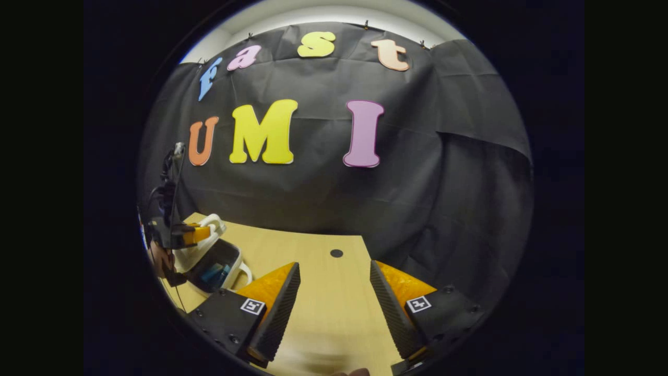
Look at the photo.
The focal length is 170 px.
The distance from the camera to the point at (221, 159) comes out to 29 inches.
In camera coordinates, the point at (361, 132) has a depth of 26 inches.
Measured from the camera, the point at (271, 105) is 25 inches away.
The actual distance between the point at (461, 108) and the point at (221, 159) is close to 53 inches.
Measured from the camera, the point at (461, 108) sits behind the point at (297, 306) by 8 inches.
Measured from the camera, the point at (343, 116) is 26 inches away.
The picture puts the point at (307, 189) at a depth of 29 inches.
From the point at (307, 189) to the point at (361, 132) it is 15 inches.
